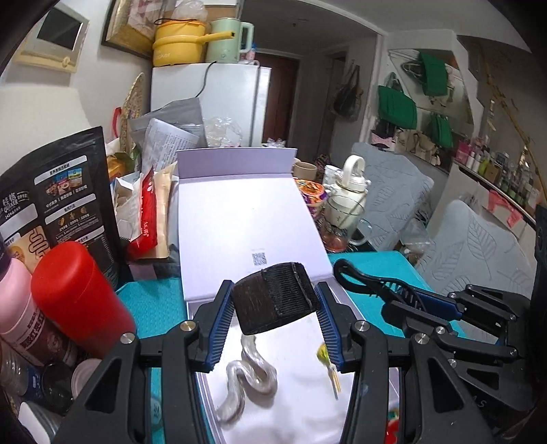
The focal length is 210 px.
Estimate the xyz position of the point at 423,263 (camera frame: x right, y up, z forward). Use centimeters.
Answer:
(42.3, -9.0, 47.3)

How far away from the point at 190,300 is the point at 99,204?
18.4cm

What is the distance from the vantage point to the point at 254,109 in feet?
2.625

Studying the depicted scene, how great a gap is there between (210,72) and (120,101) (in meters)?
0.374

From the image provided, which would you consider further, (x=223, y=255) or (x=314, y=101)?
(x=314, y=101)

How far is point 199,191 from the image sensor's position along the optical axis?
34.1cm

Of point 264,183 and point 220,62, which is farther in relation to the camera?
point 220,62

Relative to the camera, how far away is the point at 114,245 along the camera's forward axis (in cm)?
25.4

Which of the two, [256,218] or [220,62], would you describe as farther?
[220,62]

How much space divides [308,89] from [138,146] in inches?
129.58

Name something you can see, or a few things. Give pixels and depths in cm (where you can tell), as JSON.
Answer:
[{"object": "dark wooden comb", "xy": [273, 300], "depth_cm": 8.8}, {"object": "yellow-green lollipop", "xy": [328, 362]}, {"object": "red canister", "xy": [75, 294]}, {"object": "box lid", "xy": [239, 218], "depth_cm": 32.8}, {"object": "open white box", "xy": [205, 386], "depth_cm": 18.2}, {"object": "clear wavy hair clip", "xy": [249, 375]}]

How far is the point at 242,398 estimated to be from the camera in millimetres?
173

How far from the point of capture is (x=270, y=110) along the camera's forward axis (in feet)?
10.796

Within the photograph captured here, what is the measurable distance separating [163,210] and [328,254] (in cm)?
32.8

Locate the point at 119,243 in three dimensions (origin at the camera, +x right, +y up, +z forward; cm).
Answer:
(-23.7, -1.9, 26.5)

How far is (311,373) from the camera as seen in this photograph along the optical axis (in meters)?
0.230

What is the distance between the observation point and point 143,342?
2.65 inches

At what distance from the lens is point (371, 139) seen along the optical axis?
160.5cm
